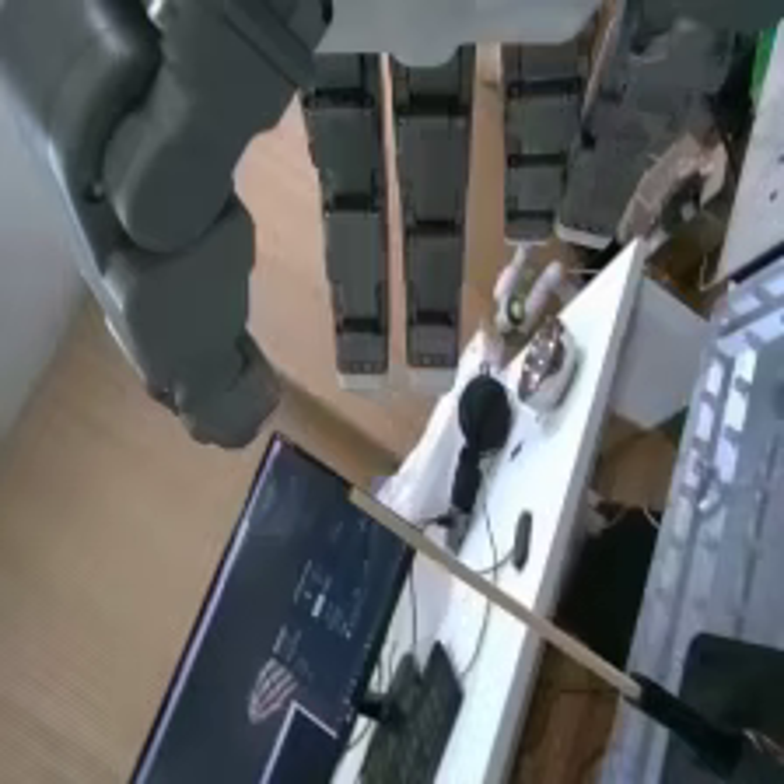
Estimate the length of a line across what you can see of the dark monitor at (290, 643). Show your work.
Actual size: about 32.4 cm
Edges: (205, 608), (370, 677)
Size in the image = sqrt((370 - 205)^2 + (677 - 608)^2) = 179 px
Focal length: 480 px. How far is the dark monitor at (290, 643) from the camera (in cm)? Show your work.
Depth = focal length * actual size / size in the image = 480 * 32.4 / 179 = 86.9 cm
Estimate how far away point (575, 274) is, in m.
2.827
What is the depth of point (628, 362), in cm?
68.2
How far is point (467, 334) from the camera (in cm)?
280.7
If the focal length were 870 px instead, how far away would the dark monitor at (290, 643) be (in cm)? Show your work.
Depth = focal length * actual size / size in the image = 870 * 32.4 / 179 = 157.5 cm
